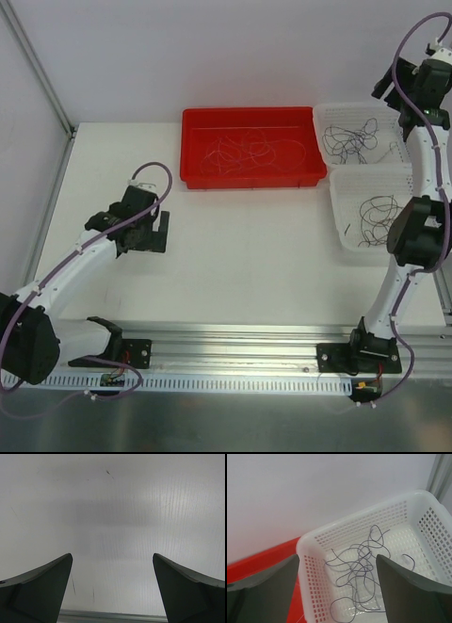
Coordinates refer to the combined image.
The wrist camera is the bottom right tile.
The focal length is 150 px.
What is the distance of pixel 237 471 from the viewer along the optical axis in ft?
0.784

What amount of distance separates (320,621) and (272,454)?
1.117 feet

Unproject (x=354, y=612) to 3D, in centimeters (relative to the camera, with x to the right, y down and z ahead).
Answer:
(3.8, 19.2, 39.5)

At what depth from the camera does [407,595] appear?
0.084 metres

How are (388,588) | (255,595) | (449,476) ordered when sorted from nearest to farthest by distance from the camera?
(255,595) < (388,588) < (449,476)

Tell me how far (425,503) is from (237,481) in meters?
0.392

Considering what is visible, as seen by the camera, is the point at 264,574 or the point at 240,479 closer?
the point at 264,574

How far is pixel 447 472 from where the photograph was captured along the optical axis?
305 mm

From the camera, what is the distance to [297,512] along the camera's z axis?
355 millimetres

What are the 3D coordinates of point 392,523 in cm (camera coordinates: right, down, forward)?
(15.1, -4.5, 43.7)

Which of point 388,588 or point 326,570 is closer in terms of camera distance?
point 388,588

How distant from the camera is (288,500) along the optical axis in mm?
317

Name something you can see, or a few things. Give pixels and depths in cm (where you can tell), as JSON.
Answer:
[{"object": "purple cables", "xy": [363, 553]}, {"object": "red tray", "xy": [258, 560], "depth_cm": 48.7}]

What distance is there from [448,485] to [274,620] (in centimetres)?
39.0

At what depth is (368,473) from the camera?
0.301m

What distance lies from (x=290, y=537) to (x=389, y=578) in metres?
0.379

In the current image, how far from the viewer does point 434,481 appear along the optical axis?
1.119 ft

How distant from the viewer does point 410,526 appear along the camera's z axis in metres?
0.442
